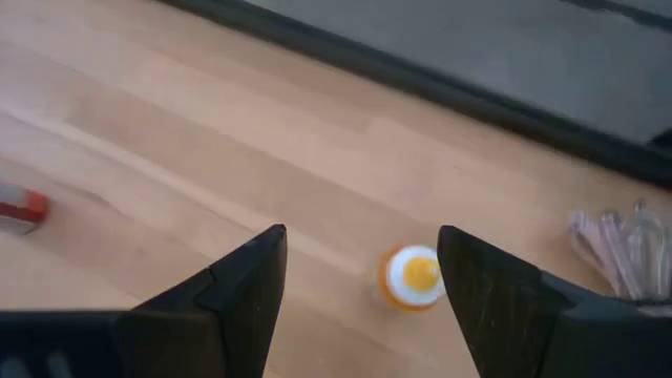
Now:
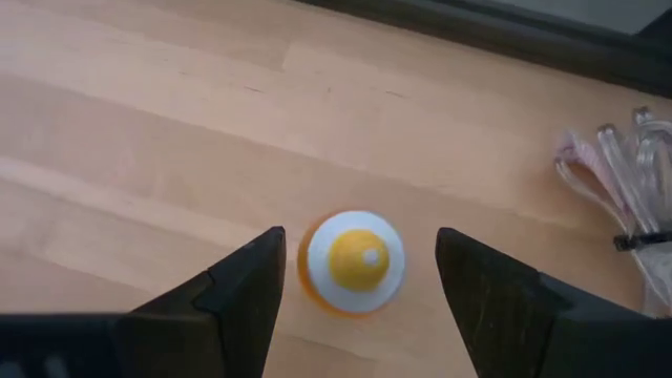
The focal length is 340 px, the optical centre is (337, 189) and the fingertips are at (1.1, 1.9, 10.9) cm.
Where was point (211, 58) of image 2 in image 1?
[317, 120]
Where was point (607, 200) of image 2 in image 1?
[604, 268]
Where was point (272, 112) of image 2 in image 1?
[357, 166]
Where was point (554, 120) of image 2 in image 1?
[571, 199]
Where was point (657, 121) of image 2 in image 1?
[650, 213]
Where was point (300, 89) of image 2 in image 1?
[378, 151]
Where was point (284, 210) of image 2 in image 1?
[360, 240]
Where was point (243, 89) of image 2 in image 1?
[338, 146]
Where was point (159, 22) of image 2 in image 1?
[283, 90]
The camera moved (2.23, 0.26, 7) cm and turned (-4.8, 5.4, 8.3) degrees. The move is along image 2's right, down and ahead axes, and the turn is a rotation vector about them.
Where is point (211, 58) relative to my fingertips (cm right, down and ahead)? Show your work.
In image 1: (317, 120)
Lens distortion: small
With the camera's turn undone = (317, 120) rotated by (4.8, -5.4, -8.3) degrees = (272, 95)
Disparity in x = 272 - 211 = 61 px
Pixels from centre = 272 - 337 = -65 px
Depth = (focal length · move right - pixels from centre · move ahead) / disparity = (340 · 2.23 - (-65) · 7) / 61 = (758.2 - (-455)) / 61 = 1213.2 / 61 = 19.9 cm
Right of the camera = (x - centre x) · depth / focal length = (211 - 337) · 19.9 / 340 = -7.4 cm
Down from the camera = (y - centre y) · depth / focal length = (58 - 189) · 19.9 / 340 = -7.7 cm
Offset = (right, down, depth) - fingertips = (-7.4, -7.7, 19.9) - (1.1, 1.9, 10.9) = (-8.5, -9.6, 9.0) cm
If I closed now, would that point be between the fingertips? no
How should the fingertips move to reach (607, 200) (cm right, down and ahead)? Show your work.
In image 1: (604, 268)
Lens distortion: small
With the camera's turn undone = (604, 268) rotated by (4.8, -5.4, -8.3) degrees = (559, 200)
Disparity in x = 559 - 607 = -48 px
Pixels from centre = 559 - 337 = 222 px
Depth = (focal length · move right - pixels from centre · move ahead) / disparity = (340 · 2.23 - 222 · 7) / (-48) = (758.2 - 1554) / (-48) = -795.8 / (-48) = 16.6 cm
Right of the camera ≈ 13.4 cm
Down from the camera ≈ 0.5 cm
Offset = (right, down, depth) - fingertips = (13.4, 0.5, 16.6) - (1.1, 1.9, 10.9) = (12.3, -1.4, 5.7) cm
If I closed now, would that point be between the fingertips? no
